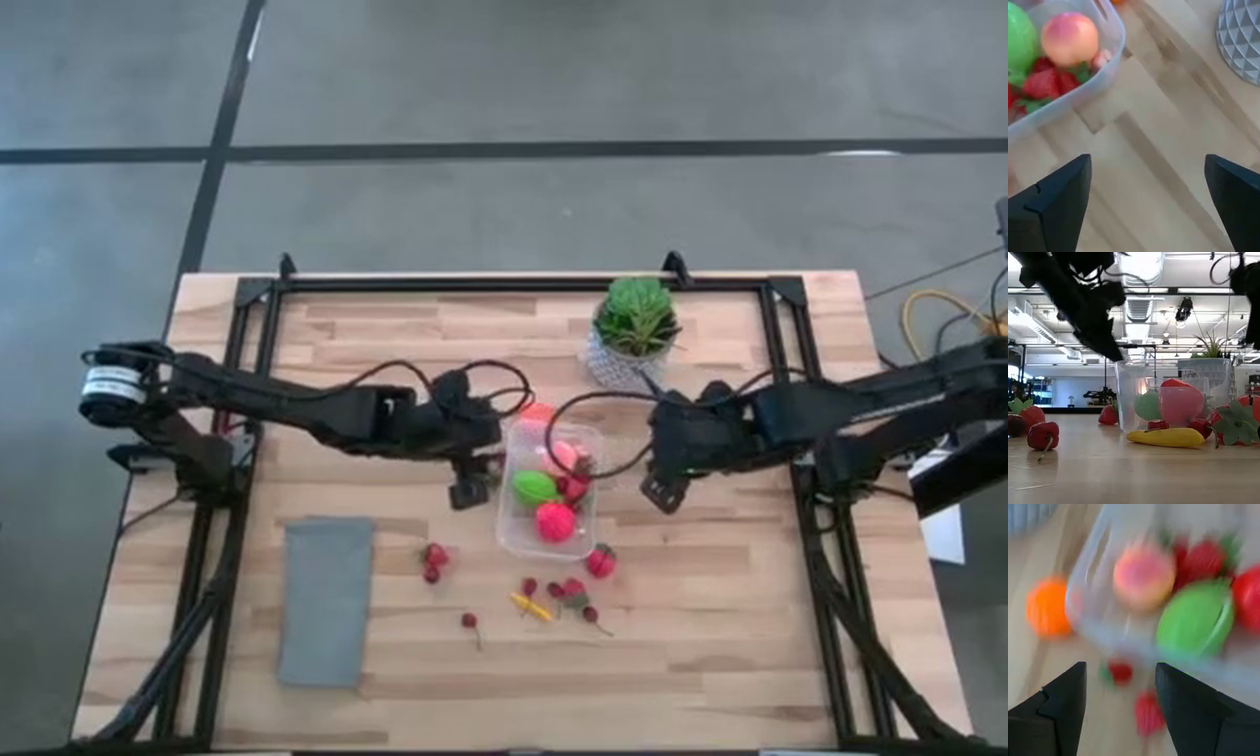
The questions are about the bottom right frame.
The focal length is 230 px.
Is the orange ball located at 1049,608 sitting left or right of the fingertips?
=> left
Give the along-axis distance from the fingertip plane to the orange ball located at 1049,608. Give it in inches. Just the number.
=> 3.7
